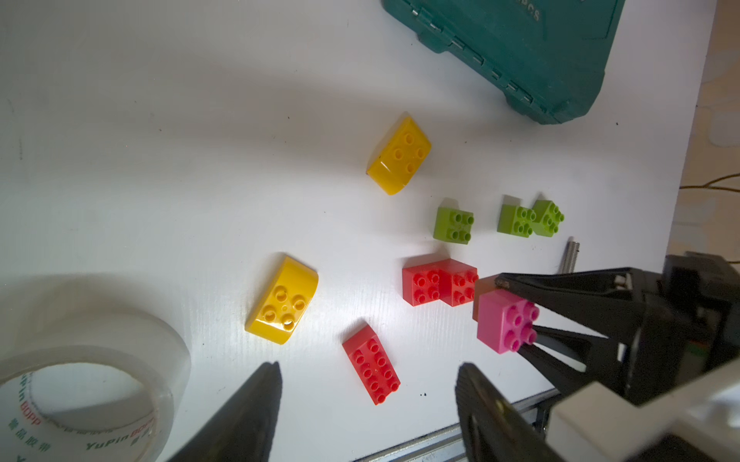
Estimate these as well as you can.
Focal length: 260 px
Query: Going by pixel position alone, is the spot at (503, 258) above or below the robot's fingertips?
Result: above
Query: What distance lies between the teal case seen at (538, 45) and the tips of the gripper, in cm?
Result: 28.0 centimetres
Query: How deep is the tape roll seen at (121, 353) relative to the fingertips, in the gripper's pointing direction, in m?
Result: 0.036 metres
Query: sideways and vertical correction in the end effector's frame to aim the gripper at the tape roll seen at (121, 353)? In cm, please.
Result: 13.7 centimetres to the left and 3.3 centimetres down
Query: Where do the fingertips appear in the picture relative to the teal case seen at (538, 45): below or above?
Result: below
